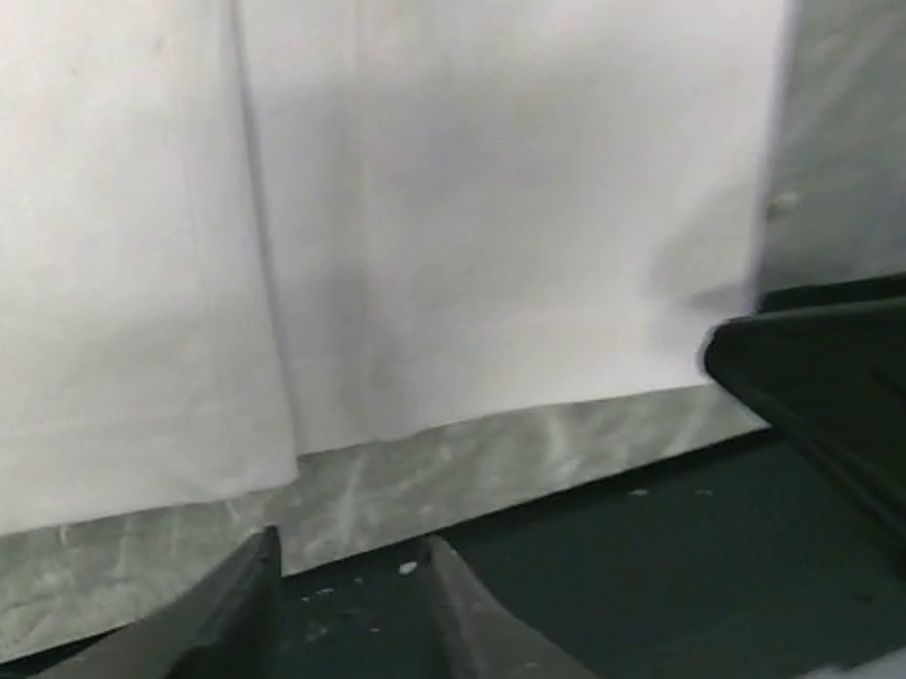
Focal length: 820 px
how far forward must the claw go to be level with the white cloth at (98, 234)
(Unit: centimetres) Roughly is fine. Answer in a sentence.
The forward distance from the fingertips along the gripper's axis to the white cloth is 7 cm.
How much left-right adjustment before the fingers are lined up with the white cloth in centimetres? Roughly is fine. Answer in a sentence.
The left-right offset of the white cloth with respect to the end effector is 6 cm to the left.
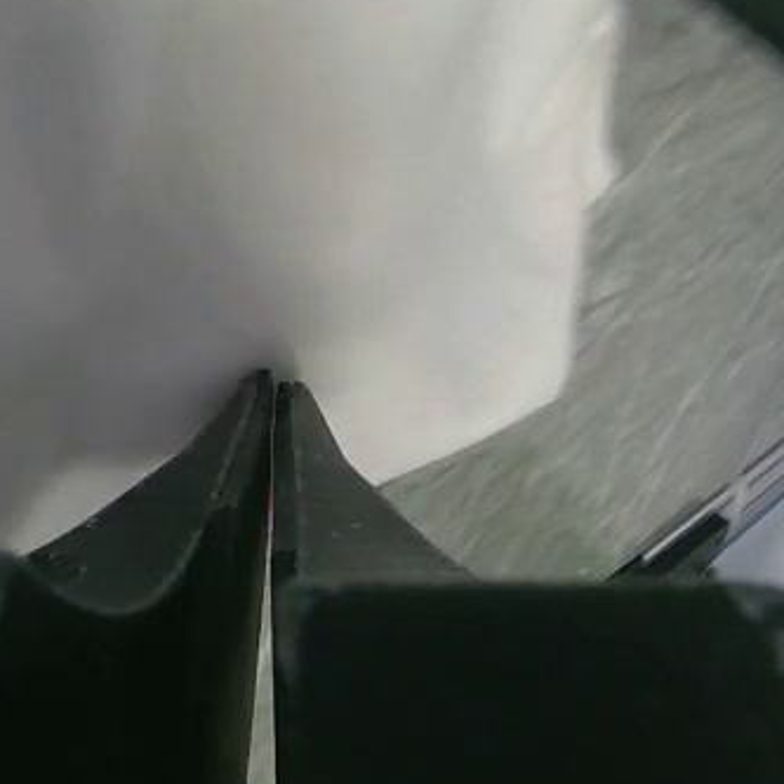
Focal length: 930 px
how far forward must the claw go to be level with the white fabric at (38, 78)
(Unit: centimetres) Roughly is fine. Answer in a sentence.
The forward distance from the fingertips along the gripper's axis to the white fabric at (38, 78) is 2 cm.
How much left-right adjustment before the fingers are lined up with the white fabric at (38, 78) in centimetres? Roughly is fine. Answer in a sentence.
The left-right offset of the white fabric at (38, 78) with respect to the end effector is 3 cm to the left.
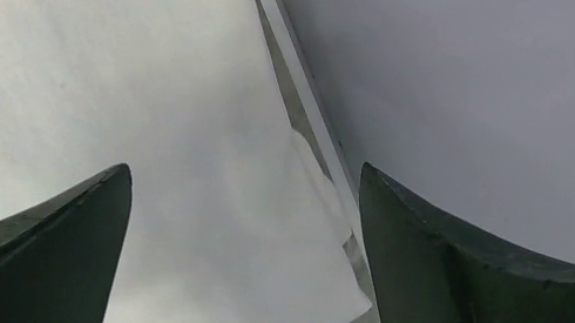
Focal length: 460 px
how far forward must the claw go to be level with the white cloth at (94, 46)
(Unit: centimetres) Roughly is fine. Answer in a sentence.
The forward distance from the fingertips along the gripper's axis to the white cloth is 8 cm.
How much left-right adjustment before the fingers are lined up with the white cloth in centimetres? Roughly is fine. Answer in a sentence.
The left-right offset of the white cloth with respect to the end effector is 7 cm to the left.
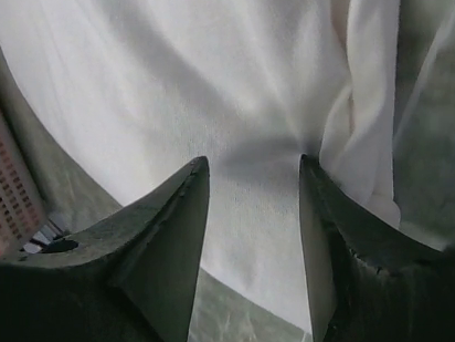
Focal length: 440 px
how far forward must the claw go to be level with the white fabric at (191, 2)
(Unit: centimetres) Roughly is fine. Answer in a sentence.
The forward distance from the fingertips along the gripper's axis to the white fabric is 5 cm.
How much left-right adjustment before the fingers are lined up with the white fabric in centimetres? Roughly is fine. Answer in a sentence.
The left-right offset of the white fabric with respect to the end effector is 2 cm to the left.
